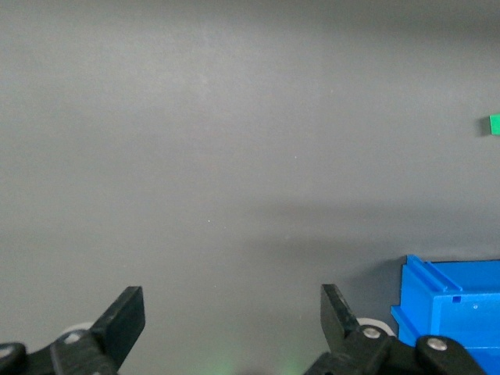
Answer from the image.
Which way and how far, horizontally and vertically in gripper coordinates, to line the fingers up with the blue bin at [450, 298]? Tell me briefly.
You'd move 12.5 inches right and 5.2 inches down.

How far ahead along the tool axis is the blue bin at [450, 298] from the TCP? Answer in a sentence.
Moving straight along its axis, the tool tip reaches the level of the blue bin at [450, 298] after 11.5 inches.

